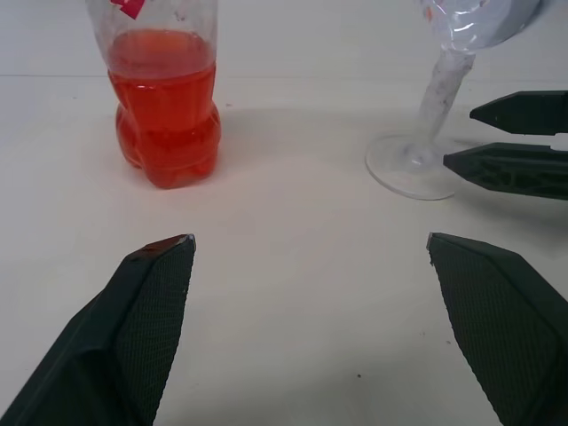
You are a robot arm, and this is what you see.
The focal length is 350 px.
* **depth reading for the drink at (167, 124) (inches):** 7.1
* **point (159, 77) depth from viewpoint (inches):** 6.5
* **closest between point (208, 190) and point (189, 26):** point (189, 26)
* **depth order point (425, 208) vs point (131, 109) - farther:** point (425, 208)
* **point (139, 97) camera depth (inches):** 6.6
